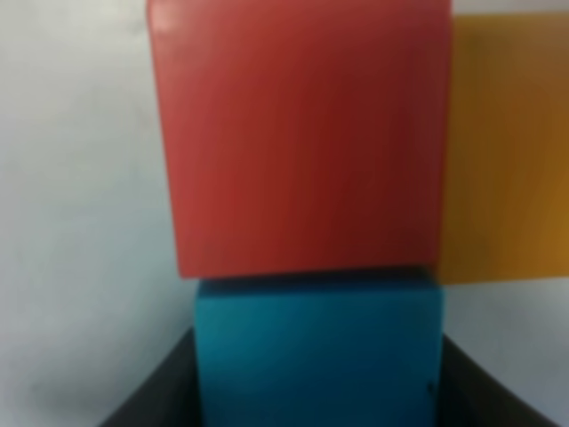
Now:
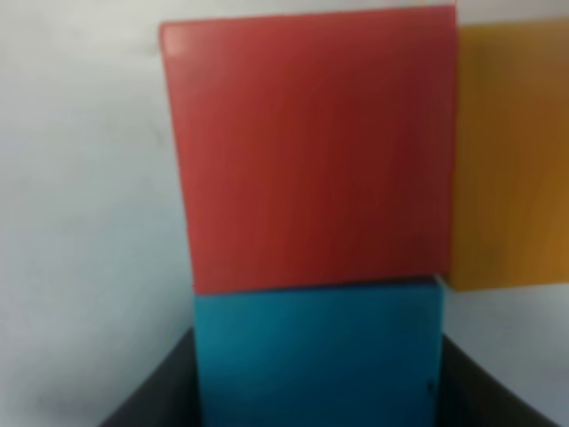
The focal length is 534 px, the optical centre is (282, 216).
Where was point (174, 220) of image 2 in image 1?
[163, 209]
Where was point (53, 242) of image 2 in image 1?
[39, 231]
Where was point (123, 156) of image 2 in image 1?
[110, 143]
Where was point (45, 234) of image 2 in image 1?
[30, 223]
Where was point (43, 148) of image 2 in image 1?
[27, 134]
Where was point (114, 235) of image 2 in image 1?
[101, 224]
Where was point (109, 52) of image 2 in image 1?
[96, 35]
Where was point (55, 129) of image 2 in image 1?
[40, 114]
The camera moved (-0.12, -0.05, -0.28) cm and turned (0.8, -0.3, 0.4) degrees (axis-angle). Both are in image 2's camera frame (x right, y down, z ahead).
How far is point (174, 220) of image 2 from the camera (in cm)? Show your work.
Same point in image 1: (163, 209)
Lens distortion: small
Without the rotation = (163, 209) rotated by (-0.8, 0.3, -0.4) degrees = (166, 217)
Parallax in x = 166 - 174 = -8 px, too small to triangulate
Depth by eye ~ 11.5 cm
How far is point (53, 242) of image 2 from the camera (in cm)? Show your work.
Same point in image 1: (39, 231)
Lens distortion: small
Without the rotation = (39, 231) rotated by (-0.8, 0.3, -0.4) degrees = (42, 240)
Parallax in x = 42 - 53 = -11 px
Pixels from centre = 42 - 282 = -240 px
Depth = (focal length * move right - pixels from centre * move ahead) / parallax = (534 * (-0.12) - (-240) * (-0.28)) / (-11) = (-64.08 - 67.2) / (-11) = -131.28 / (-11) = 11.9 cm
